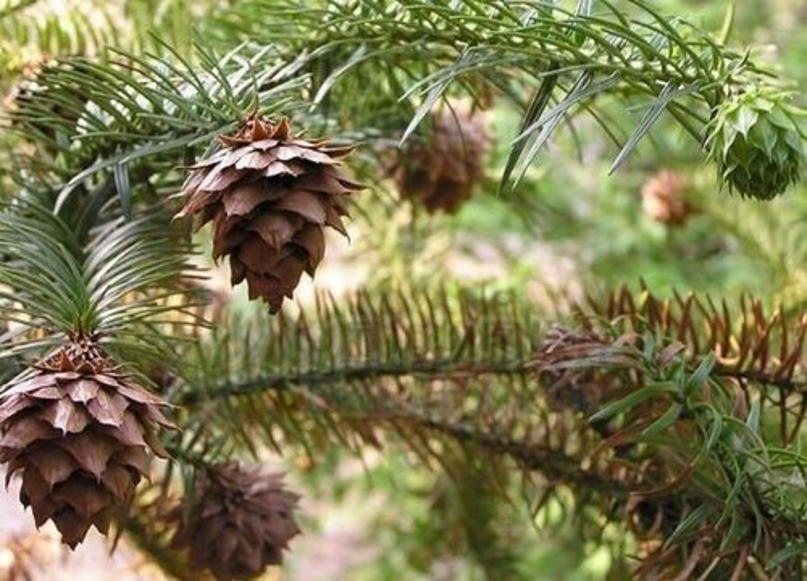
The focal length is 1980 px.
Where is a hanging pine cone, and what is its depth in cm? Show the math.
Position in the image: (270, 205)
Edge pixels: (270, 309), (271, 123)
Size in the image = √((271 - 270)² + (309 - 123)²) = 186 px
Physical size ≈ 3.8 cm
Depth = focal length × physical size / size in the image = 1980 × 3.8 / 186 = 40.5 cm
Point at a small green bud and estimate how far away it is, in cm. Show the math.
Position in the image: (757, 144)
Edge pixels: (749, 91), (764, 199)
Size in the image = √((764 - 749)² + (199 - 91)²) = 109 px
Physical size ≈ 2.3 cm
Depth = focal length × physical size / size in the image = 1980 × 2.3 / 109 = 41.8 cm
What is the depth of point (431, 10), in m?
0.430
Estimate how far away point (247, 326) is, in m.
0.547
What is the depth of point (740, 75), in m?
0.435
